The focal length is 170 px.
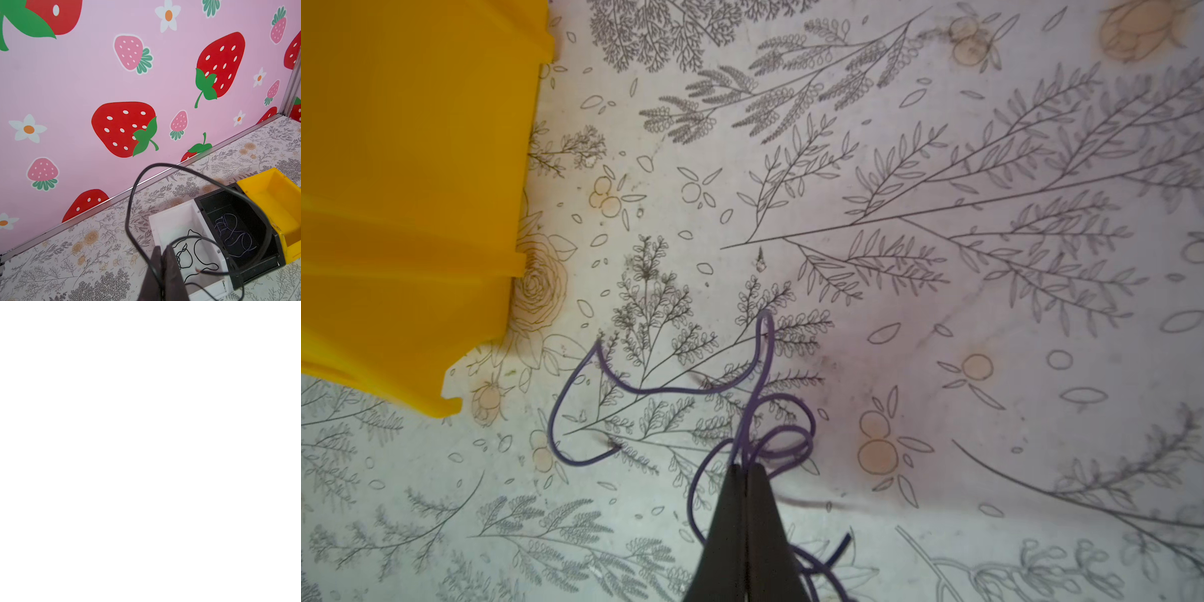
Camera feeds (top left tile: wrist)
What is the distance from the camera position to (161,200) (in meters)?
0.51

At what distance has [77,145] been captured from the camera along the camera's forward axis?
0.46 m

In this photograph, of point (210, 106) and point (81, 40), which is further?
point (210, 106)

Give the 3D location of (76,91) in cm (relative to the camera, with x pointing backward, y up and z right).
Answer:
(-39.5, 12.1, -16.3)

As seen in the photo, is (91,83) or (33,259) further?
(33,259)

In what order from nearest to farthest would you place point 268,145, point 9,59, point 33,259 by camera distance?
point 9,59 < point 33,259 < point 268,145

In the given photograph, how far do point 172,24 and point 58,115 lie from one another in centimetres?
32.9

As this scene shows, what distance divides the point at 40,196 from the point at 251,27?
2.450 feet

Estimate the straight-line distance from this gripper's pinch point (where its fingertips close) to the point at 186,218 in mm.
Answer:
364

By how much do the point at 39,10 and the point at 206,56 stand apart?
1.253 feet

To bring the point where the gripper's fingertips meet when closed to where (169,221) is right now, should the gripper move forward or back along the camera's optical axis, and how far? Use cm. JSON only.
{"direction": "forward", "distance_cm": 32.4}

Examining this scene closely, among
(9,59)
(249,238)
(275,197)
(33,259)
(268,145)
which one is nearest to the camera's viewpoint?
(9,59)

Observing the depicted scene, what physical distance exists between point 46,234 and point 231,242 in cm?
52.7

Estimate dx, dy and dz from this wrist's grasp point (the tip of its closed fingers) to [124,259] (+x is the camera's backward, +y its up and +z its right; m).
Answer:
(-0.324, -0.200, -0.071)

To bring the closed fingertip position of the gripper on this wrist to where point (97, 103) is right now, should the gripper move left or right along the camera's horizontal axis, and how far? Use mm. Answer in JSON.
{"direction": "left", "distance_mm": 135}

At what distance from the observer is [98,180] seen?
1.745 ft

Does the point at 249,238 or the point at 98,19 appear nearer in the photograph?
the point at 98,19

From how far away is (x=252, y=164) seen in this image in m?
0.53

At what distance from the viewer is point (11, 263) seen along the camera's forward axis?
485 millimetres

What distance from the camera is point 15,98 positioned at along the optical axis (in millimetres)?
363

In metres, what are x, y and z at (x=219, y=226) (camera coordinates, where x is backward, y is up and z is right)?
(-0.415, -0.184, 0.178)

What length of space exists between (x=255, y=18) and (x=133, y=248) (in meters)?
0.68

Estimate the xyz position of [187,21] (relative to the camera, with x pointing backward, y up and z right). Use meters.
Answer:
(-0.407, 0.290, 0.092)

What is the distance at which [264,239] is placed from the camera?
33.7 cm

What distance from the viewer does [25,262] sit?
474 mm

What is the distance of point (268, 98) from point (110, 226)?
73.5 centimetres

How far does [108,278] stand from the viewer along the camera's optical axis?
0.40 m
